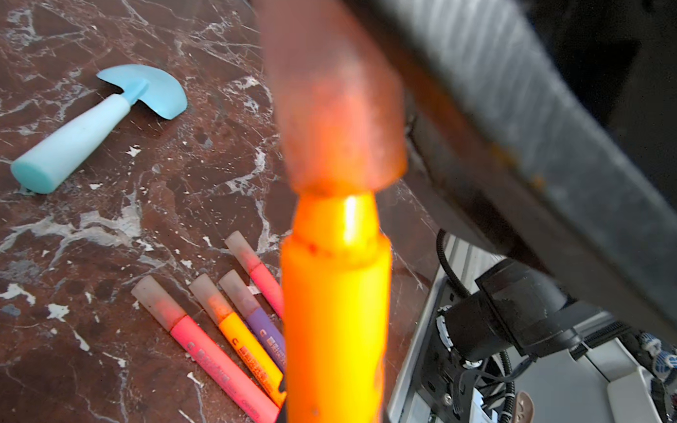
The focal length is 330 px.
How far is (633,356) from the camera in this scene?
0.589 metres

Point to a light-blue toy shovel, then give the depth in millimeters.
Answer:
(97, 126), 253 millimeters

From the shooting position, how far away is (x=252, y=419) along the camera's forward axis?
0.216 meters

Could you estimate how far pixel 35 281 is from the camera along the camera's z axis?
0.193m

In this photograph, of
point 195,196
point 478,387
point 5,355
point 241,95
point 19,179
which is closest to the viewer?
point 5,355

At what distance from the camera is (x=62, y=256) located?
208 millimetres

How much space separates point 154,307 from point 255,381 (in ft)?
0.280

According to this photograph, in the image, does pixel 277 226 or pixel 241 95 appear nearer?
pixel 277 226

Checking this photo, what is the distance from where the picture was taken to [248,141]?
39.3 cm

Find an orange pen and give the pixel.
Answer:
[334,328]

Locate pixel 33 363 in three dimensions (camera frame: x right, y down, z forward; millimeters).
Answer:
(-163, 76, 172)

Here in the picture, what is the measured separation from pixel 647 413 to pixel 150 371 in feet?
2.223

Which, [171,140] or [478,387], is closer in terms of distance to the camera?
[171,140]

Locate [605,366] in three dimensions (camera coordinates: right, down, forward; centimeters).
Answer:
(49.3, 26.9, 60.7)

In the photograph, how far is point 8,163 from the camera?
0.724 ft

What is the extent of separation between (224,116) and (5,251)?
24.6cm

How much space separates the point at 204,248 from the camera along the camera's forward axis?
274mm

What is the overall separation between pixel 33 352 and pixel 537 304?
14.55 inches

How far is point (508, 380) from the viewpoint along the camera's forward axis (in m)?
0.392
